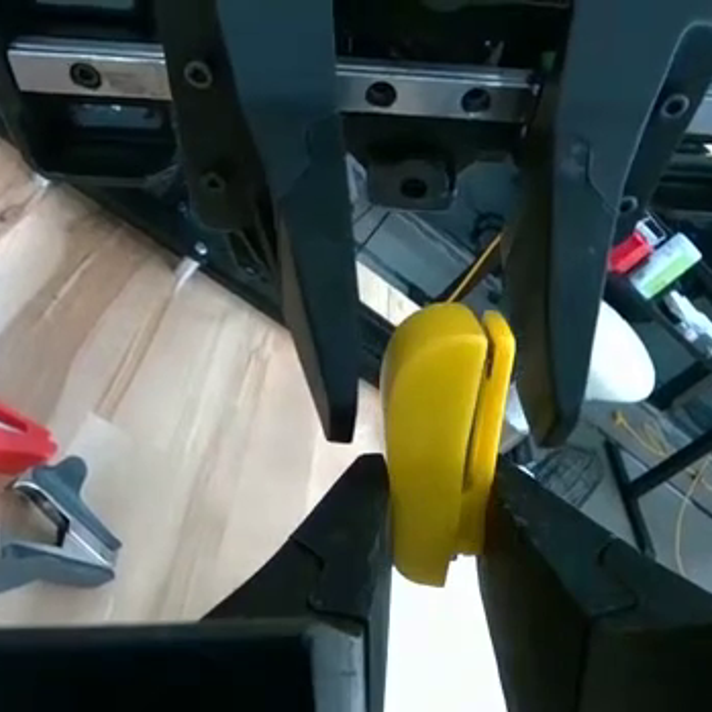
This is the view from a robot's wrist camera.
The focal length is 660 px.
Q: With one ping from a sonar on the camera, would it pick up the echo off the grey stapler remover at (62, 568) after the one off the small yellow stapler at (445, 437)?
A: Yes.
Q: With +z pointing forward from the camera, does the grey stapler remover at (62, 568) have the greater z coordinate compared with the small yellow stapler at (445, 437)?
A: Yes.
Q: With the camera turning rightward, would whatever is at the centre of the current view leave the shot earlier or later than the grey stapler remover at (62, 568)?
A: Later.
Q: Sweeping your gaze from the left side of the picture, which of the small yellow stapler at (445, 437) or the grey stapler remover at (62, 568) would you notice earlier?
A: The grey stapler remover.
